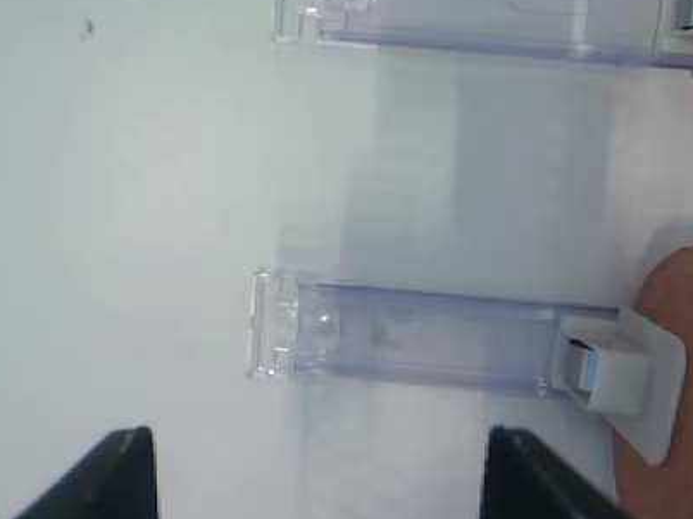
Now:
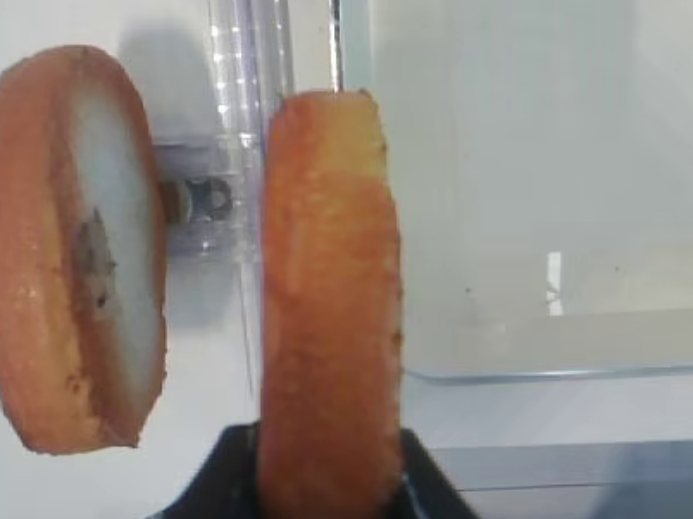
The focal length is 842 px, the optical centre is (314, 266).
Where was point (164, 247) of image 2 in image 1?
hidden
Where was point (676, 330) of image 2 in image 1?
out of view
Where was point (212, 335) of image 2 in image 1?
hidden
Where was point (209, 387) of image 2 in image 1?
out of view
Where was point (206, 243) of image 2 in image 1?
hidden
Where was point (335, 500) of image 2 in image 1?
moved
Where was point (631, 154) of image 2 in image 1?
out of view
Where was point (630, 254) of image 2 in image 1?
out of view
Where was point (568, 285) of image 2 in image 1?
out of view
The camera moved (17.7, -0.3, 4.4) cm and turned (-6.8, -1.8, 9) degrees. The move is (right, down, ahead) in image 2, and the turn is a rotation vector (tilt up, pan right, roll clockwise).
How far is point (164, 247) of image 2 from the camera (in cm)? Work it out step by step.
Match in image 1: hidden, so can't triangulate
Estimated depth ≈ 24.2 cm
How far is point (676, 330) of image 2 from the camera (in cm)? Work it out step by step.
Match in image 1: out of view, so can't triangulate
Estimated depth ≈ 25.3 cm
